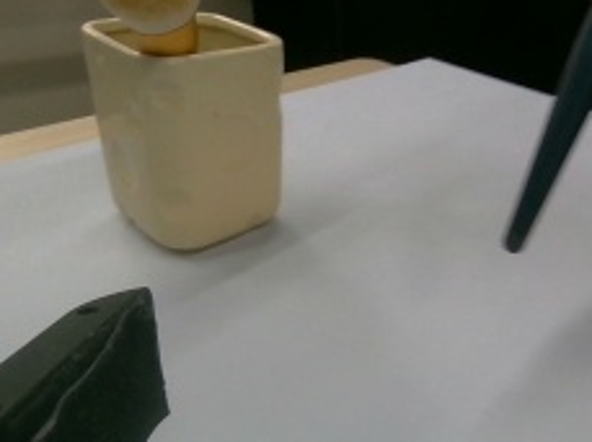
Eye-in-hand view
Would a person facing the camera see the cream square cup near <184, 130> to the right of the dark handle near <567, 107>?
yes
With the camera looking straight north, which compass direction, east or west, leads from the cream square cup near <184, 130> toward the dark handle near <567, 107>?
east
